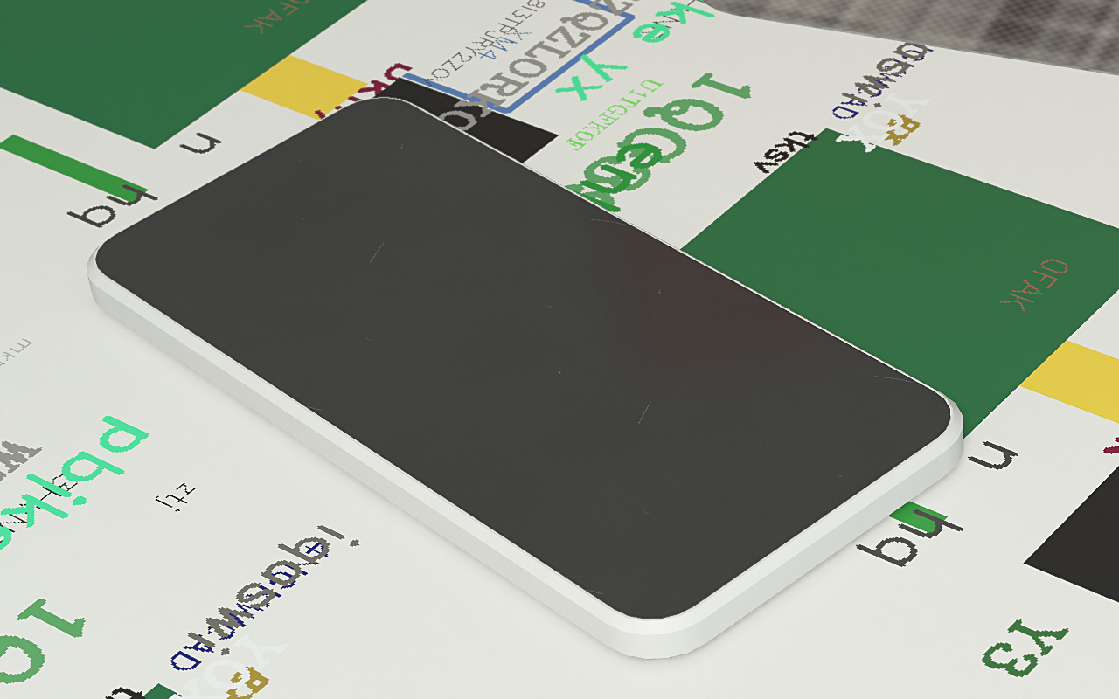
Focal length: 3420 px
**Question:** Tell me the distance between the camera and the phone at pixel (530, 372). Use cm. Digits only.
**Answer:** 58.5

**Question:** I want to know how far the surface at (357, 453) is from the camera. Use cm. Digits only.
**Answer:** 57.4

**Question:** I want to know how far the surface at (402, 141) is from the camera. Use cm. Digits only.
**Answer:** 64.6

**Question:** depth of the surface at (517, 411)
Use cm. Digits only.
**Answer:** 57.6

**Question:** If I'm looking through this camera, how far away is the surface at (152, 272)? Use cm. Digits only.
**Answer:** 62.0

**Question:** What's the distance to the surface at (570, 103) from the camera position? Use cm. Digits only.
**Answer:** 66.6

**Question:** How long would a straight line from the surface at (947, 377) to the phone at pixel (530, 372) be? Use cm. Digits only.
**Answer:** 7.1

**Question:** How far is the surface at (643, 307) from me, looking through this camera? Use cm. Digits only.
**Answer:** 59.6

